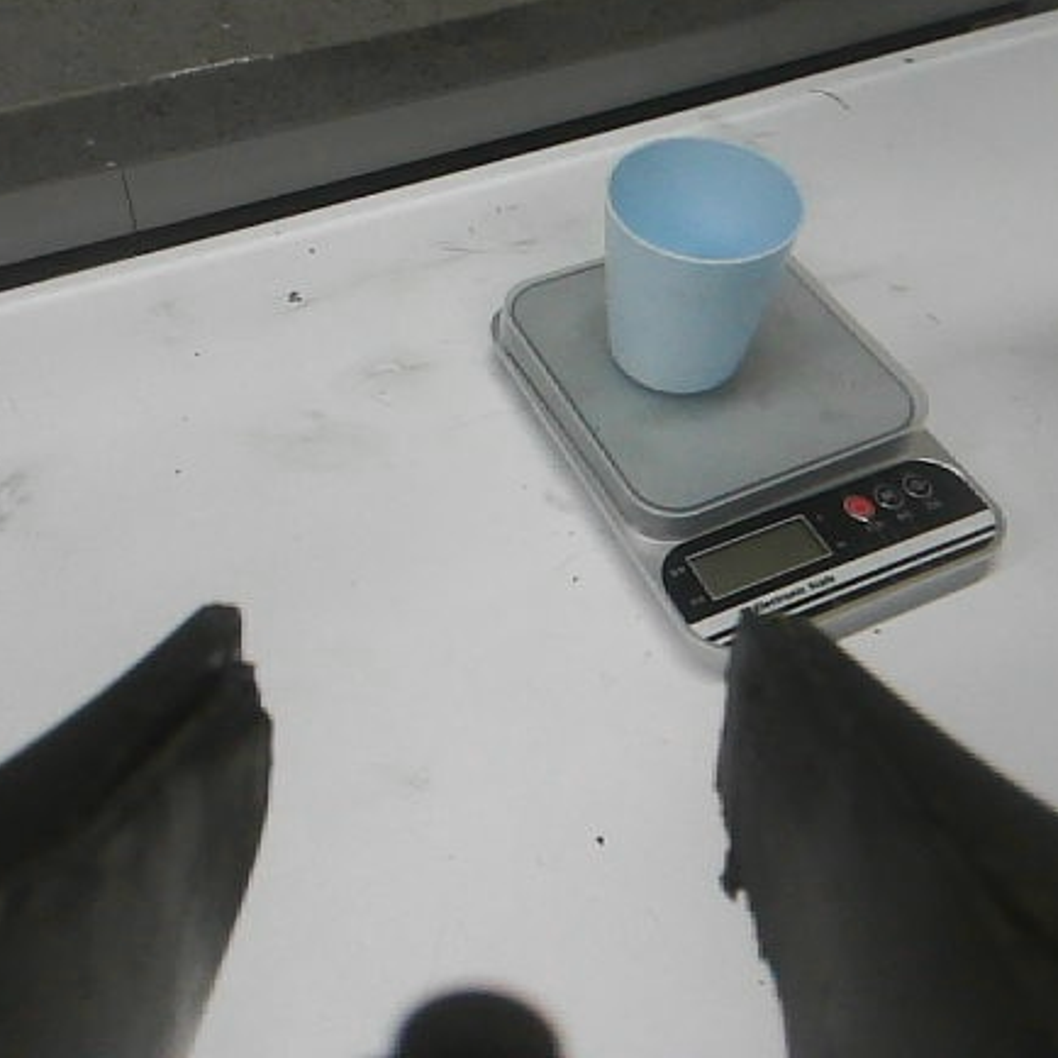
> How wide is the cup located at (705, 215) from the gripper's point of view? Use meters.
0.07
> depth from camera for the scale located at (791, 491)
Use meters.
0.47
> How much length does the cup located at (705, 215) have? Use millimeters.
99
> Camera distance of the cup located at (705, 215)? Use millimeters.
480
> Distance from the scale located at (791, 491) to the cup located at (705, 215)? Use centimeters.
12
